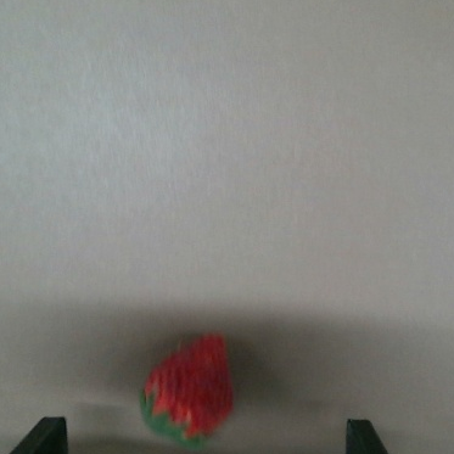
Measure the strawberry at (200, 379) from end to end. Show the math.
Physical size ≈ 3.7 cm
Opposite edges: (157, 431), (226, 350)
Size in pixels = √((226 − 157)² + (431 − 350)²) = 106 px
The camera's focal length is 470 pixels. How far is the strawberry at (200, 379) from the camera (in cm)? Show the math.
Depth = focal length × physical size / size in pixels = 470 × 3.7 / 106 = 16.4 cm
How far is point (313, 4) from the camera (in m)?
0.18
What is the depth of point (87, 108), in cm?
17.4
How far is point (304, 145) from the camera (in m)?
0.18
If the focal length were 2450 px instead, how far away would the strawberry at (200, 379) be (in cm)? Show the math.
Depth = focal length × physical size / size in pixels = 2450 × 3.7 / 106 = 85.5 cm
